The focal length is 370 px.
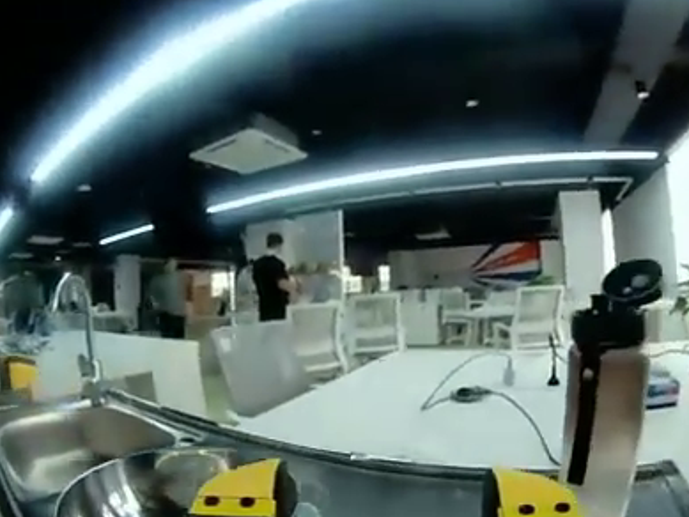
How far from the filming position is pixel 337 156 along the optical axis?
14.109 feet

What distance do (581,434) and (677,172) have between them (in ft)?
16.071

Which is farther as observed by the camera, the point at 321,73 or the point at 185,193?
the point at 185,193

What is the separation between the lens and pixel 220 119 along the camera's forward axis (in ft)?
11.031

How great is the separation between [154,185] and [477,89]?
3995mm

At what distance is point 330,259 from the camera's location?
4.771 m

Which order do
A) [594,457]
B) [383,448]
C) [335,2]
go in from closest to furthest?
[594,457]
[383,448]
[335,2]

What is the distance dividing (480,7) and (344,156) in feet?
8.202

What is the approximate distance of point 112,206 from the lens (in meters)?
4.858

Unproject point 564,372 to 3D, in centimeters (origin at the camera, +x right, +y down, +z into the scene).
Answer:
(63.3, 32.9, 92.0)

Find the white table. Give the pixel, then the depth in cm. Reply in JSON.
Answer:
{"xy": [521, 427], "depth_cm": 60.2}

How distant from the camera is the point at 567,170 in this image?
14.113 feet

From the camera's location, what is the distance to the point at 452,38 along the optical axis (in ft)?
7.800

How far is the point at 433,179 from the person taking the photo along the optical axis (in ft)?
15.413

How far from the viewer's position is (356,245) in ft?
16.727

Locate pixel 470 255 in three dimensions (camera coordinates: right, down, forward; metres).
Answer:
(1.658, -0.047, 4.782)

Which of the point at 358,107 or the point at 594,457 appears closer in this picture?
the point at 594,457

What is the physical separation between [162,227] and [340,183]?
294.6 centimetres
